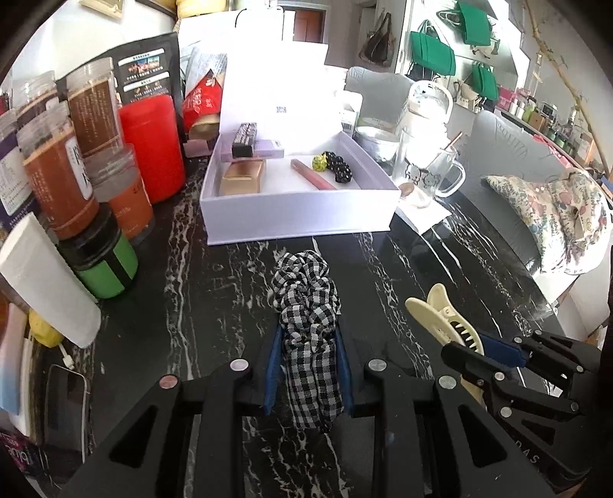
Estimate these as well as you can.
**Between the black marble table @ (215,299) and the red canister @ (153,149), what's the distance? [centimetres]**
Approximately 21.5cm.

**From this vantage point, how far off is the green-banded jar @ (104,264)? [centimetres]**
Approximately 15.8cm.

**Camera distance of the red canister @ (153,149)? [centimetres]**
Approximately 23.6cm.

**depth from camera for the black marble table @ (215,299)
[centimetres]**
Approximately 20.3cm.

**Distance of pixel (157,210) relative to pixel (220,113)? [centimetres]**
Approximately 21.2cm.

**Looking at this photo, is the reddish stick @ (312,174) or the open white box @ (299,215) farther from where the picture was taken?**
The reddish stick.

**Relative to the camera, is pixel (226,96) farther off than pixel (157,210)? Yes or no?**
Yes.

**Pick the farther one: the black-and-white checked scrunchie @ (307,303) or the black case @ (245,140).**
The black case.

